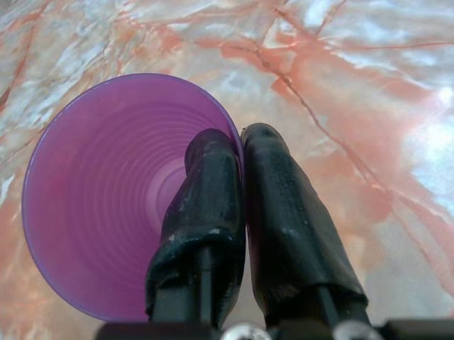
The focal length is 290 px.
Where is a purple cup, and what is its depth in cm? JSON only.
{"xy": [104, 176], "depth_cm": 12.6}
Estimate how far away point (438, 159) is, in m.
0.146
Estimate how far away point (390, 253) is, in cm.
13.0
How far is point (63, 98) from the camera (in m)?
0.305
